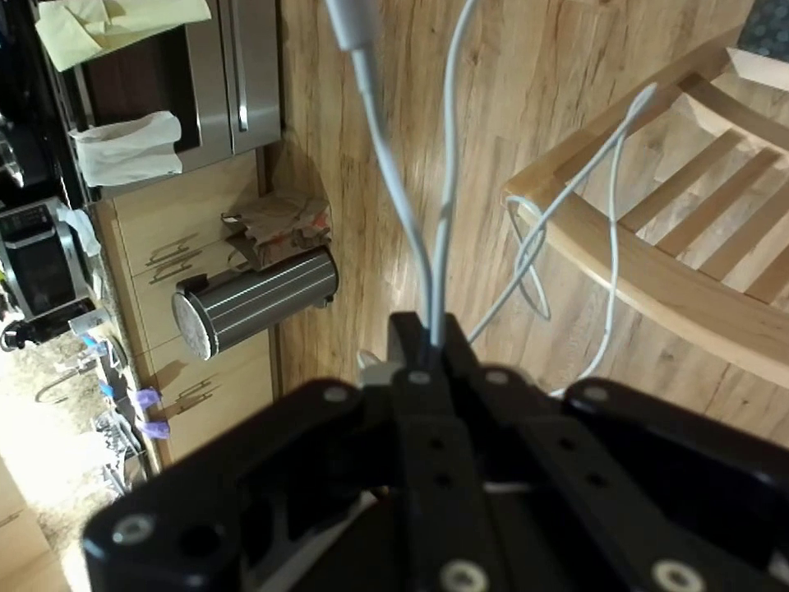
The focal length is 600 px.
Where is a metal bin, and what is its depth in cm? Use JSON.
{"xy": [258, 300], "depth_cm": 242.9}
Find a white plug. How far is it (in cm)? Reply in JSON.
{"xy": [352, 25], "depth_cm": 14.1}
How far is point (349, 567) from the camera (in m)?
0.081
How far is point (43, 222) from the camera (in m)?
2.229
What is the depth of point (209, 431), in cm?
323.1
